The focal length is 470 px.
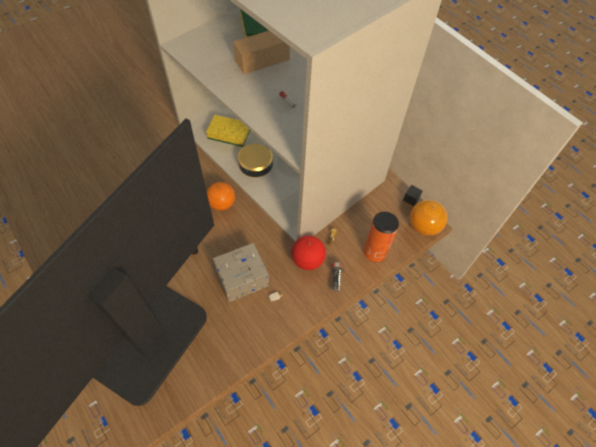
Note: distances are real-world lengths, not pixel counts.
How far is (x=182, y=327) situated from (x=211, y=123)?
0.531m

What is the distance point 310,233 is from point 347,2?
1.663 ft

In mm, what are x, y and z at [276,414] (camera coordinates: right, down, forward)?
(-73, 636, 1552)

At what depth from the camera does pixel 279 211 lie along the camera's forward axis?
1.093 metres

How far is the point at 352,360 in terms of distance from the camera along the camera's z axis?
1.653 metres

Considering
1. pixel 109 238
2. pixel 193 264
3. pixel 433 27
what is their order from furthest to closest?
pixel 433 27 > pixel 193 264 > pixel 109 238

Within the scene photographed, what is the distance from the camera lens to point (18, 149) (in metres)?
1.178

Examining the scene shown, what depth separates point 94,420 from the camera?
1.525m

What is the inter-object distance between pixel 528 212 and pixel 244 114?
5.138ft

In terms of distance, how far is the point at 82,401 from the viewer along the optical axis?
1.555m

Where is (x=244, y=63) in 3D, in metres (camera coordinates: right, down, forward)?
(-0.108, -0.323, 0.942)

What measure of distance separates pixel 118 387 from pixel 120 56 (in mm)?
958

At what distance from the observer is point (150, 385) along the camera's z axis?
2.887 feet

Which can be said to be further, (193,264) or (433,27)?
(433,27)

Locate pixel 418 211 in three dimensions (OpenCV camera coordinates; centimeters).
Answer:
(26.9, -2.7, 104.1)

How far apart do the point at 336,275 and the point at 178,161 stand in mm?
431

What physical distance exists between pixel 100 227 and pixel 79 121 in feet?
2.388

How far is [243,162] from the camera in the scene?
1122 mm

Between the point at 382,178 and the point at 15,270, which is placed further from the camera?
the point at 15,270

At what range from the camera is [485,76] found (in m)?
1.239

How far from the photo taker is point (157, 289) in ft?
2.875

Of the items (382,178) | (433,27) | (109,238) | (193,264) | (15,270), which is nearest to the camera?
(109,238)

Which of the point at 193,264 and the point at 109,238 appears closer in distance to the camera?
the point at 109,238
